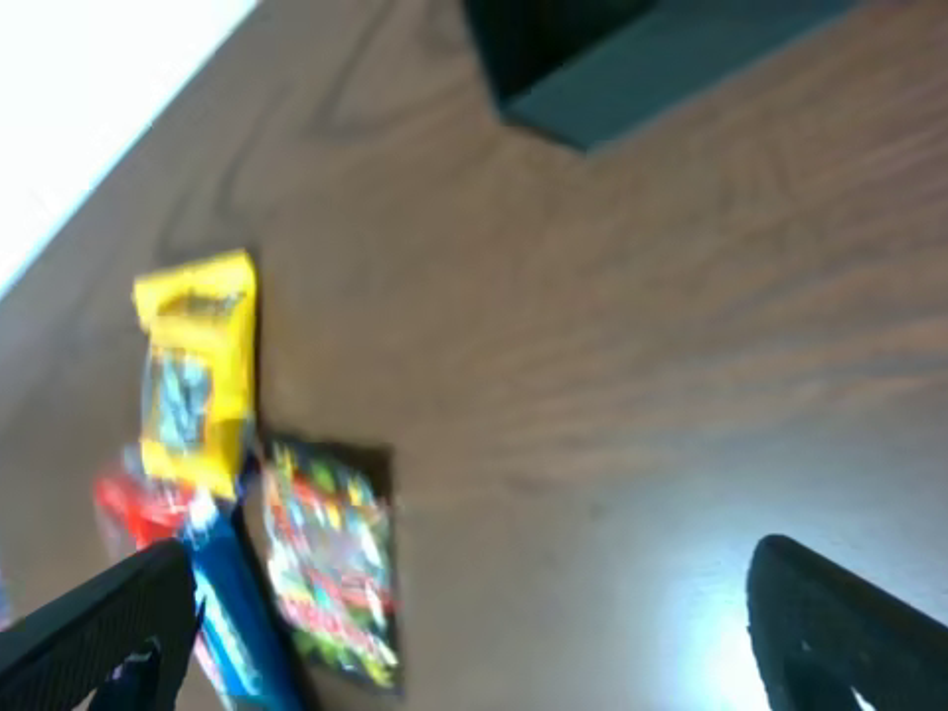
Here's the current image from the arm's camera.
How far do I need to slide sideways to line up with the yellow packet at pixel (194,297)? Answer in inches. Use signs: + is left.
+7.5
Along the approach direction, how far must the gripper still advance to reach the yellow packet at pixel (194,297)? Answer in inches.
13.9
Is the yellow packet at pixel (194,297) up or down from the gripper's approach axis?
down
